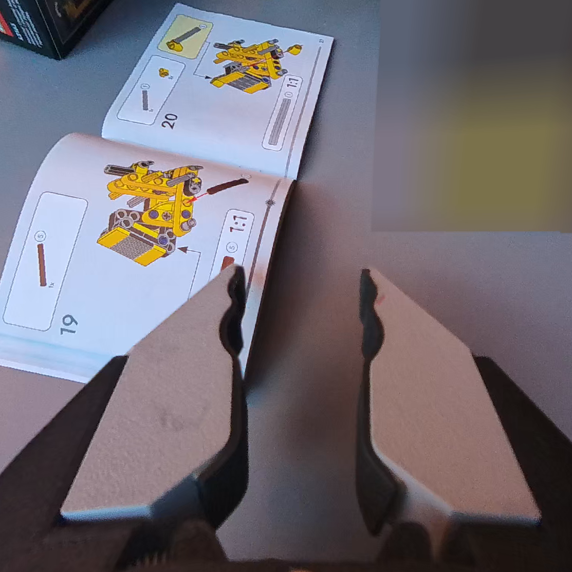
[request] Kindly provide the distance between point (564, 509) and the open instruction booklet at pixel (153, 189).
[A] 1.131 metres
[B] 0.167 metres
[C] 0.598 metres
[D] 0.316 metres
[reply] B
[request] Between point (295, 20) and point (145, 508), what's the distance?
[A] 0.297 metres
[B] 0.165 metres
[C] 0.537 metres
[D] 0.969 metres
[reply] A
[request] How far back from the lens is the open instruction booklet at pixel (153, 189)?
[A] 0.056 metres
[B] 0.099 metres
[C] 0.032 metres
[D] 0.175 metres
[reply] D
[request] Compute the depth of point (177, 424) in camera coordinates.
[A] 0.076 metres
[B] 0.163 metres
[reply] A
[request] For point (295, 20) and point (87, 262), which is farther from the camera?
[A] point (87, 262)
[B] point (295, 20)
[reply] B
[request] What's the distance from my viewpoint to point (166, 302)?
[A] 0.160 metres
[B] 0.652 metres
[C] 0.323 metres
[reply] A
